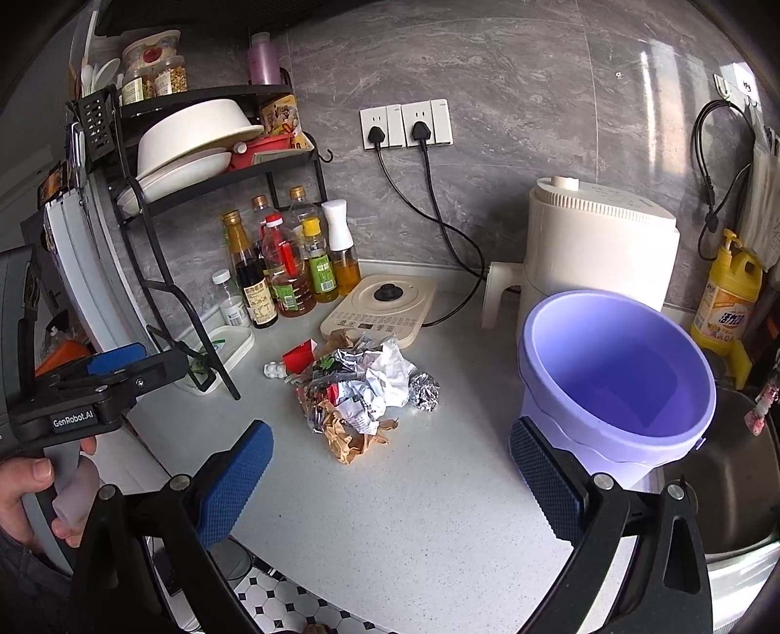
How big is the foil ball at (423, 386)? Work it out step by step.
Real size ≈ 4.7 cm
Endpoints: (422, 410), (425, 372)
Size in the image = √((425 - 422)² + (410 - 372)²) = 38 px
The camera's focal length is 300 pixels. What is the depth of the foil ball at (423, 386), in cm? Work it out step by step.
Distance from the camera = focal length · real size / size in the image = 300 · 4.7 / 38 = 37.1 cm
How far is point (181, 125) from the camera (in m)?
0.241
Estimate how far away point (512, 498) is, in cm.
25.9
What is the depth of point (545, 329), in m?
0.253
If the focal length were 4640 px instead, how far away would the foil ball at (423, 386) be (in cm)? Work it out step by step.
Distance from the camera = focal length · real size / size in the image = 4640 · 4.7 / 38 = 573.9 cm
